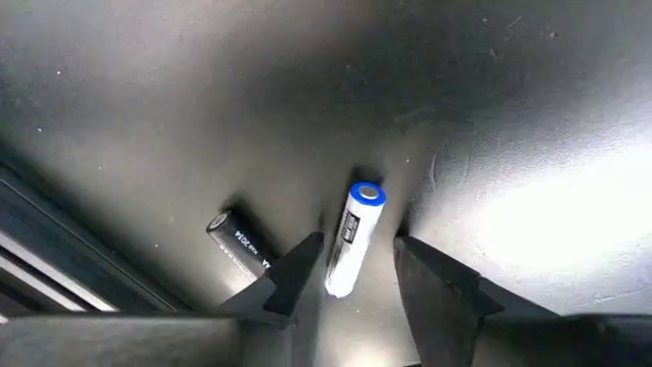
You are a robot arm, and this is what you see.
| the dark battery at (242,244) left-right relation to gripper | Left |
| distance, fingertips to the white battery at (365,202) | 24 mm |
